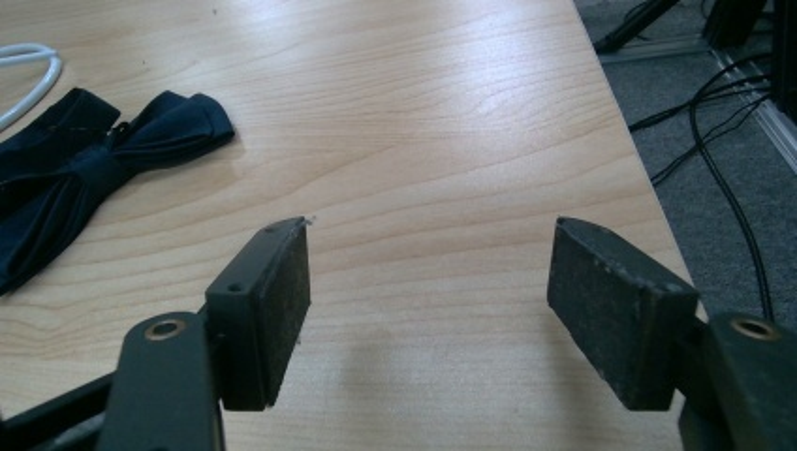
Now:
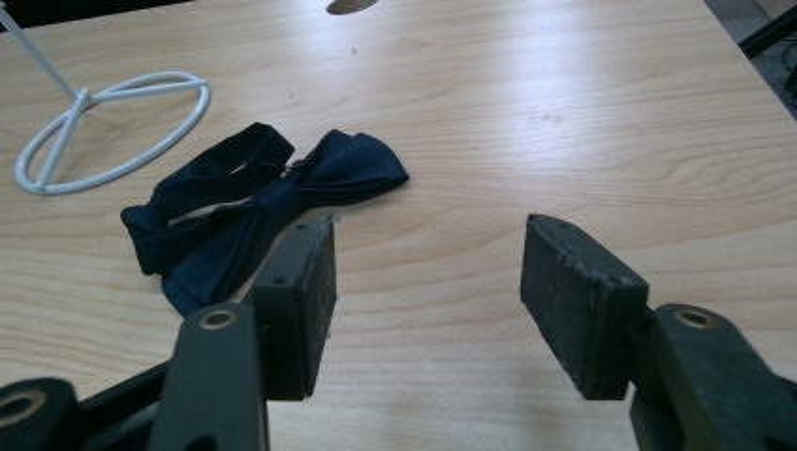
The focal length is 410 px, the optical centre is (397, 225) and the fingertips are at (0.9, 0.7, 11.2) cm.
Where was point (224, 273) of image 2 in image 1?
[23, 244]
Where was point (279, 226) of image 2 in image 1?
[103, 194]
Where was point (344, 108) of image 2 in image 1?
[193, 70]
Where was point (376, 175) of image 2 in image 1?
[198, 132]
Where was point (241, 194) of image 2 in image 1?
[49, 162]
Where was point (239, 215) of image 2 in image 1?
[47, 183]
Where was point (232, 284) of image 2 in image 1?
[38, 255]
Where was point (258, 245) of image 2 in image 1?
[73, 214]
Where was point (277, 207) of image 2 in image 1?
[92, 173]
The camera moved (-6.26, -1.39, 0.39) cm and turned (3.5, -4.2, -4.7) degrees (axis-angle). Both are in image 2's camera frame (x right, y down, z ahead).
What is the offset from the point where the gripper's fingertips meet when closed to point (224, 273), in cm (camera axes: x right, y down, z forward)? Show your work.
In image 1: (23, 244)
Lens distortion: small
Corrected for the turn = (23, 244) rotated by (-3.5, 4.2, 4.7) degrees = (73, 239)
Parallax in x = 73 - 224 = -151 px
Pixels from centre = 73 - 397 = -324 px
Depth = (focal length × move right - pixels from centre × move ahead) / parallax = (410 × (-6.26) - (-324) × 0.39) / (-151) = (-2566.6 - (-126.36)) / (-151) = -2440.24 / (-151) = 16.2 cm
Right of the camera = (x - centre x) × depth / focal length = (224 - 397) × 16.2 / 410 = -6.8 cm
Down from the camera = (y - centre y) × depth / focal length = (273 - 225) × 16.2 / 410 = 1.9 cm
From the fingertips = (right, down, depth) - fingertips = (-6.8, 1.9, 16.2) - (0.9, 0.7, 11.2) = (-7.7, 1.2, 5.0) cm
If I closed now, would that point be between the fingertips? no
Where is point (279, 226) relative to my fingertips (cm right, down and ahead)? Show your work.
In image 1: (103, 194)
Lens distortion: small
Corrected for the turn = (103, 194) rotated by (-3.5, 4.2, 4.7) degrees = (150, 198)
Parallax in x = 150 - 279 = -129 px
Pixels from centre = 150 - 397 = -247 px
Depth = (focal length × move right - pixels from centre × move ahead) / parallax = (410 × (-6.26) - (-247) × 0.39) / (-129) = (-2566.6 - (-96.33)) / (-129) = -2470.27 / (-129) = 19.1 cm
Right of the camera = (x - centre x) × depth / focal length = (279 - 397) × 19.1 / 410 = -5.5 cm
Down from the camera = (y - centre y) × depth / focal length = (226 - 225) × 19.1 / 410 = 0.0 cm
From the fingertips = (right, down, depth) - fingertips = (-5.5, 0.0, 19.1) - (0.9, 0.7, 11.2) = (-6.4, -0.7, 7.9) cm
If I closed now, would that point be between the fingertips? no
